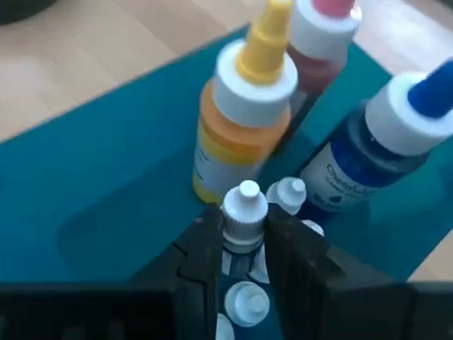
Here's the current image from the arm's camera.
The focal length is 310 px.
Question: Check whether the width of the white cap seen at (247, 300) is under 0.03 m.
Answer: yes

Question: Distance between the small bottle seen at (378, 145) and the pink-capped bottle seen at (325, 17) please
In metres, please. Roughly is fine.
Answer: 0.05 m

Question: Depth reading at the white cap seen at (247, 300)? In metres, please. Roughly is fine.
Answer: 0.12 m

